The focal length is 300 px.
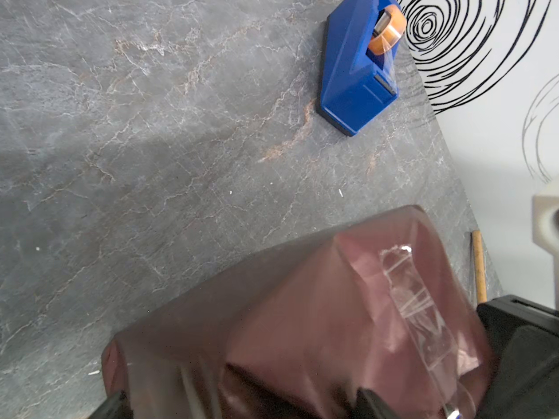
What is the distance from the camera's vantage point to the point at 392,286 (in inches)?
4.73

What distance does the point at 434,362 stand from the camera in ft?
0.379

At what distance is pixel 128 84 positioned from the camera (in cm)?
21.0

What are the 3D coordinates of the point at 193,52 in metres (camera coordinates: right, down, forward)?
(-0.076, -0.125, 0.258)

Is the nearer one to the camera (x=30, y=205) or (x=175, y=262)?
(x=30, y=205)

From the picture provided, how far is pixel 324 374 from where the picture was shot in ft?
0.293

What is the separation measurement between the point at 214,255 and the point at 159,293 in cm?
4.9

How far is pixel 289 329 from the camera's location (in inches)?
3.51

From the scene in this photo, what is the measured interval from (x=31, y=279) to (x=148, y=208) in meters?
0.077

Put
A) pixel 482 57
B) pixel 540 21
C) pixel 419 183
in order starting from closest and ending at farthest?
pixel 419 183
pixel 540 21
pixel 482 57

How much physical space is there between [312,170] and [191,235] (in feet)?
0.516

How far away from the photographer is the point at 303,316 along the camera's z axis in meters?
0.093

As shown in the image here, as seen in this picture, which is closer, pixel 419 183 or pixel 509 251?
pixel 419 183

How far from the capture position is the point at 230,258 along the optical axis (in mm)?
228

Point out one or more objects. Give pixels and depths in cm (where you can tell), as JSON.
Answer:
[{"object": "blue tape dispenser", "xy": [357, 64], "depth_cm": 33.1}, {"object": "clear tape strip", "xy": [415, 303]}]

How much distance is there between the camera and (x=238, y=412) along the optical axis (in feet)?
0.244

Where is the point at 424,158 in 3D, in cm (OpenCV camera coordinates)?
(22.1, -7.1, 50.5)

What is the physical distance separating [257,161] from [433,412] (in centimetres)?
21.2
